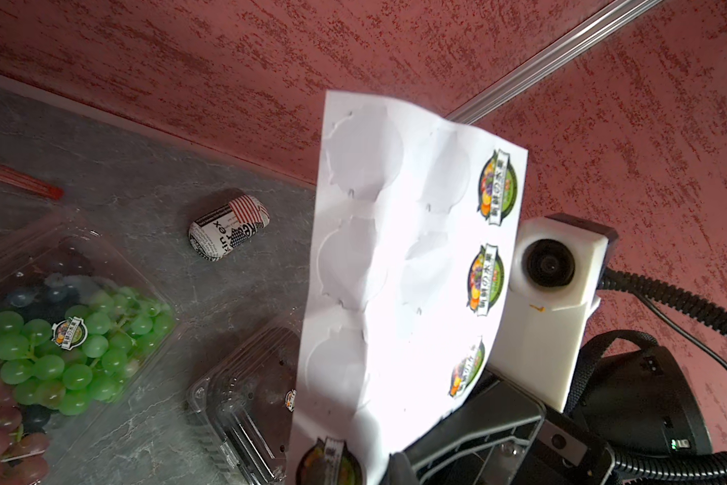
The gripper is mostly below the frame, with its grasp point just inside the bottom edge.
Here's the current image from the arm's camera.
Query: does the gripper need to shift right to line up with the small label located at (71,329)
Result: no
Query: Compute the distance along the gripper's forward axis from the finger tips to the small label located at (71,329). Answer in centimetres.
Result: Roughly 16.4cm.
